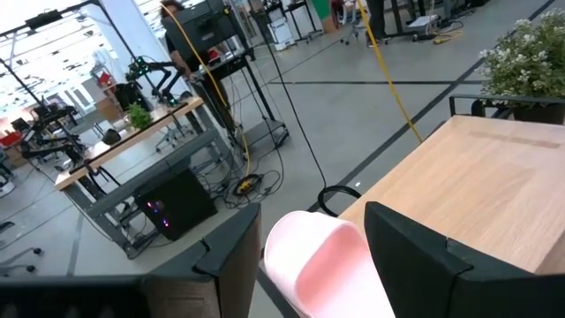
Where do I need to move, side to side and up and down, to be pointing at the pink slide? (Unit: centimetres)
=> Lining up the fingers on the pink slide means moving them 2 centimeters to the right and 13 centimeters down.
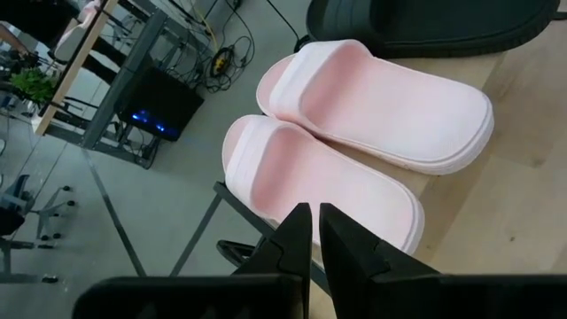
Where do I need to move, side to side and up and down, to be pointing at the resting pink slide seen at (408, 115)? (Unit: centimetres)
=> Lining up the fingers on the resting pink slide seen at (408, 115) means moving them 9 centimeters to the right and 1 centimeter up.
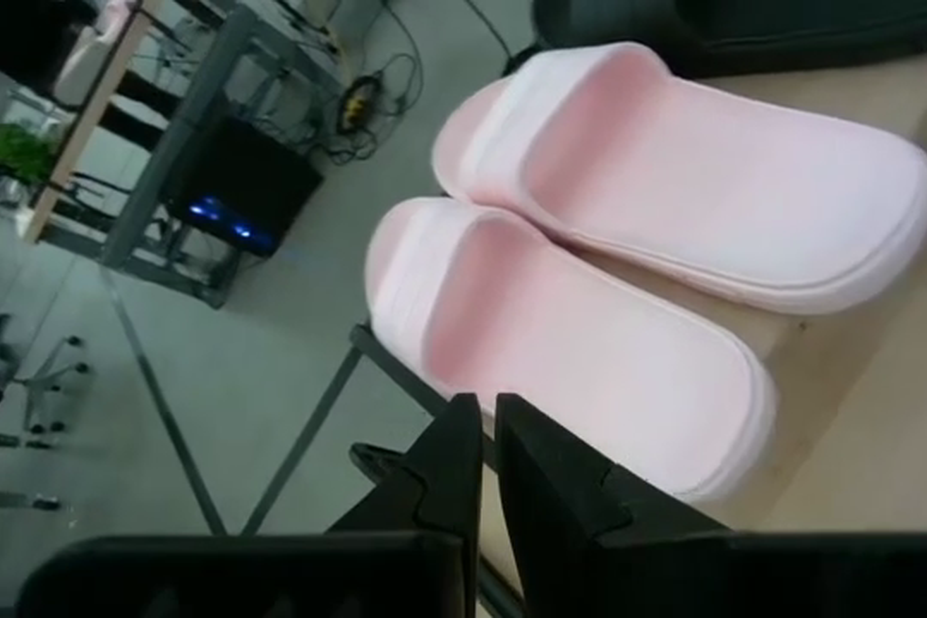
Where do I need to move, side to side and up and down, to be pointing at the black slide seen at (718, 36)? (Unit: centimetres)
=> Lining up the fingers on the black slide seen at (718, 36) means moving them 12 centimeters to the right and 9 centimeters up.
